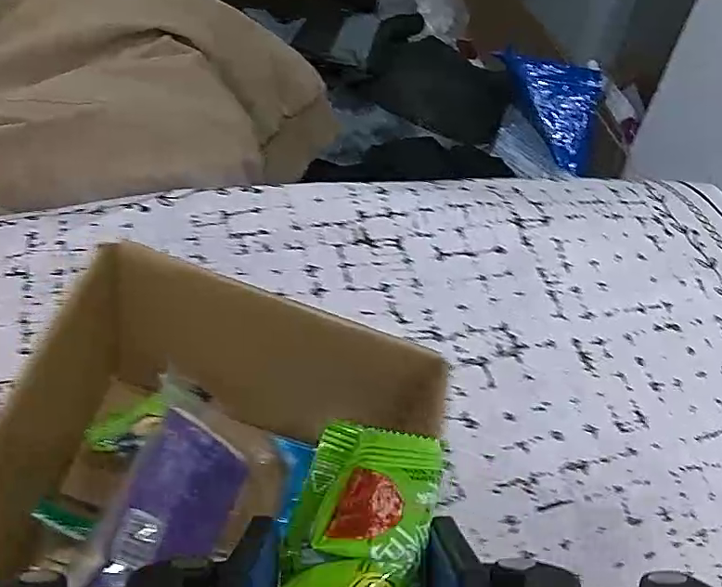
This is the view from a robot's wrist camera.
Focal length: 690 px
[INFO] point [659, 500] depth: 14 in
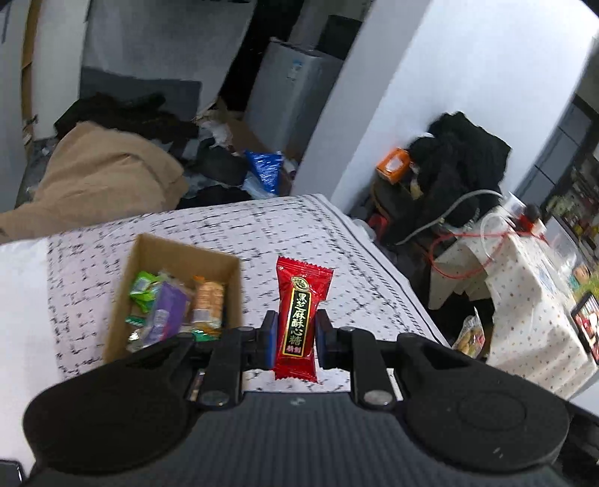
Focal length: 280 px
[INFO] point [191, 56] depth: 56 in
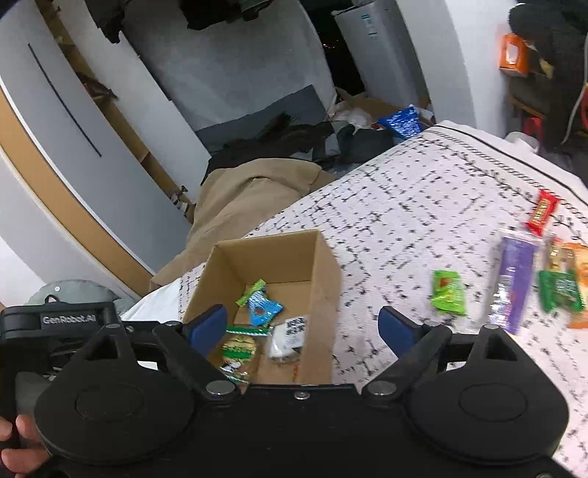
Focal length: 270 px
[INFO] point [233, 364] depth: 12 in
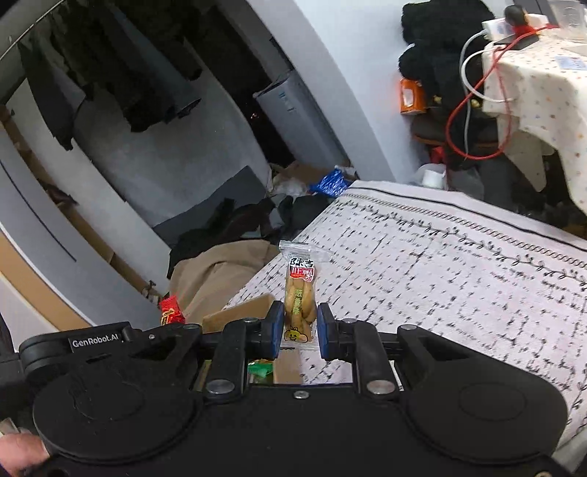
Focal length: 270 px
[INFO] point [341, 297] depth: 19 in
